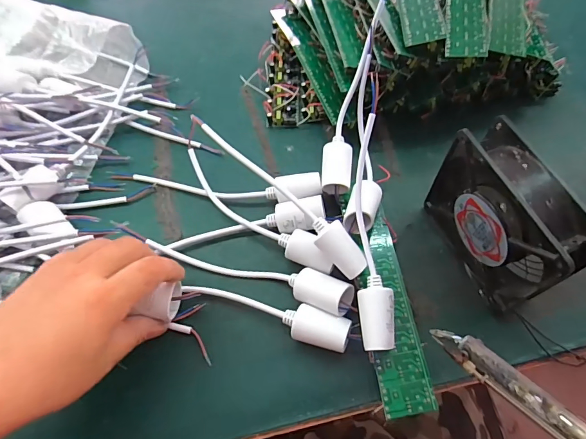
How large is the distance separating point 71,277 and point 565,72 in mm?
573

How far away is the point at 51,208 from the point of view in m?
0.369

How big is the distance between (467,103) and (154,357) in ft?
1.305

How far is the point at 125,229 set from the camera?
0.339 m

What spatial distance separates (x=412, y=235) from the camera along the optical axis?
0.357m

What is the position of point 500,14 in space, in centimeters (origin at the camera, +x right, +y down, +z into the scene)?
(21.9, -21.7, 35.8)

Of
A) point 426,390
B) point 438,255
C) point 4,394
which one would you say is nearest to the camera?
point 4,394

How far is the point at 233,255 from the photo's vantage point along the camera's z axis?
35.7 cm

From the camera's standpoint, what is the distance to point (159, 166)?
40.3 cm

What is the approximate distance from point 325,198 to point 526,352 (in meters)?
0.218

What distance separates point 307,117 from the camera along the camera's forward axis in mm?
413

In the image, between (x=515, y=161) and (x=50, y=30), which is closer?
(x=515, y=161)

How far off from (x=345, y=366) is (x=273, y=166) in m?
0.204

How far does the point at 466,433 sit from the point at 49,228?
453 mm

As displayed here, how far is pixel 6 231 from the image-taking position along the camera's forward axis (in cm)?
35.3

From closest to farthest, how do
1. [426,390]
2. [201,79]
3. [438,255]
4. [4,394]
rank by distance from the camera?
[4,394]
[426,390]
[438,255]
[201,79]

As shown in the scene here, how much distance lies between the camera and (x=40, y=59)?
439mm

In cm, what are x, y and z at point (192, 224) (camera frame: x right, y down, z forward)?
(-9.1, 0.3, 37.1)

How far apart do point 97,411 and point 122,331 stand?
72mm

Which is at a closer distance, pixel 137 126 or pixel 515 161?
pixel 515 161

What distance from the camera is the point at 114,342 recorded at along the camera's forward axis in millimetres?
278

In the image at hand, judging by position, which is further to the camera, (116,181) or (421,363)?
(116,181)

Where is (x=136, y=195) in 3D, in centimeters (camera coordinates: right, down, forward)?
(-14.9, -2.6, 38.8)
